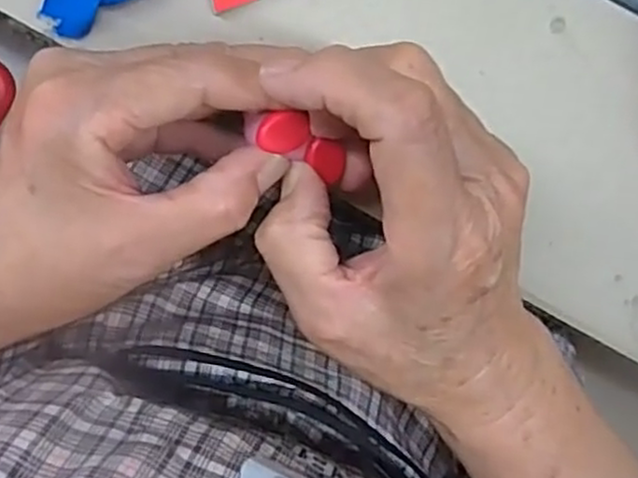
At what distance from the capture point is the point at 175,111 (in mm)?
197

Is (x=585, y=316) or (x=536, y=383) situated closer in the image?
(x=536, y=383)

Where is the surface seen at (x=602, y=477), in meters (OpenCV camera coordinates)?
(0.102, 0.086, 0.267)

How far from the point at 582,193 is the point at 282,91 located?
15.2cm

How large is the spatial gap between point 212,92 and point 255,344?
0.145 m

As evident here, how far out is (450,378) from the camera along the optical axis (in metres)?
0.226

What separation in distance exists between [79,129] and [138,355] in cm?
13.5

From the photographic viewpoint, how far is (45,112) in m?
0.184

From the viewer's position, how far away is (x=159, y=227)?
204 mm

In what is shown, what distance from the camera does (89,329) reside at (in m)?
0.303

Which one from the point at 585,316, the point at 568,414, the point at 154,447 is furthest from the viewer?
the point at 585,316

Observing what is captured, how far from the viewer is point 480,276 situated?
0.653 ft

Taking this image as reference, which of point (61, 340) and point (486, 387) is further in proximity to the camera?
point (61, 340)

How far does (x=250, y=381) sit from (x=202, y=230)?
11.9cm

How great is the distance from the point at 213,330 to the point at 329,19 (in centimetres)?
14.4

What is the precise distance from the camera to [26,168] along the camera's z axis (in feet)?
0.627

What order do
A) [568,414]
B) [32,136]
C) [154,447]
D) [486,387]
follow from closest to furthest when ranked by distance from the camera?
[32,136]
[154,447]
[486,387]
[568,414]

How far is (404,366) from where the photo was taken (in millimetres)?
221

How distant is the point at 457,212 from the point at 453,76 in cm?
9.8

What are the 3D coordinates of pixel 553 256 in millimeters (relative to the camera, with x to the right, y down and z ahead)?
(91, 6, 284)

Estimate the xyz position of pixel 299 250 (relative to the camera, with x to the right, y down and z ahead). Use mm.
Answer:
(-7, 3, 211)

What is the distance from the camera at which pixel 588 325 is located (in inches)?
11.52
